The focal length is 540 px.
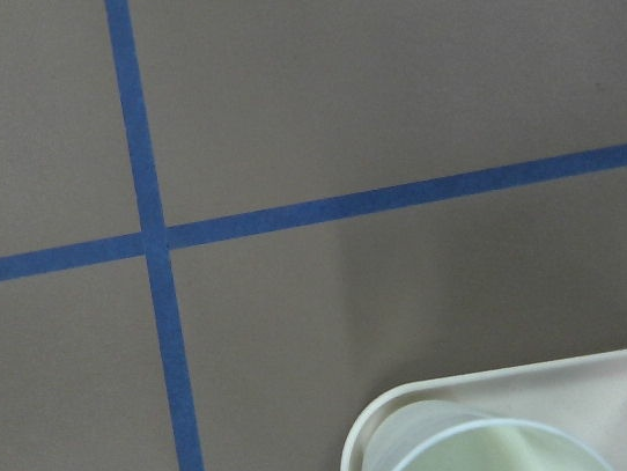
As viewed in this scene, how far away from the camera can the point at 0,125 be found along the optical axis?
0.774 ft

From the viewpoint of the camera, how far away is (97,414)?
22.2cm

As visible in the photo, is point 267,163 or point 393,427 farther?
point 267,163

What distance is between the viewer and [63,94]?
238 mm

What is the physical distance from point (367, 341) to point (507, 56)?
0.142 meters

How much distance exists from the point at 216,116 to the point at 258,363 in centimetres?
10.8

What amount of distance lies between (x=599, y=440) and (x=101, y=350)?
212mm

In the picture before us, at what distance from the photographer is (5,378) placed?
0.732 ft

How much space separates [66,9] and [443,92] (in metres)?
0.171

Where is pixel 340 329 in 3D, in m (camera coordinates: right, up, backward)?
(0.012, -0.040, -0.227)

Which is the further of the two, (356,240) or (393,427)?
(356,240)

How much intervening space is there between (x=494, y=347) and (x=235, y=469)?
0.394ft

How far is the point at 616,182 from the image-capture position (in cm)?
23.6

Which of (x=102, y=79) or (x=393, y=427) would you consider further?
(x=102, y=79)

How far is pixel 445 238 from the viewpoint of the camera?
232 millimetres

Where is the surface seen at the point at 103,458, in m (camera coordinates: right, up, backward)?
(-0.086, -0.092, -0.220)

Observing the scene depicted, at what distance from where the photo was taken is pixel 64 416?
0.727ft

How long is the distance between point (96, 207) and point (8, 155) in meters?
0.044

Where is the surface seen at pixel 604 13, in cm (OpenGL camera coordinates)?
(13.3, 10.1, -24.5)

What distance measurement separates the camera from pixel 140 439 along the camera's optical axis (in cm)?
22.1

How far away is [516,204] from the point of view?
0.769 feet
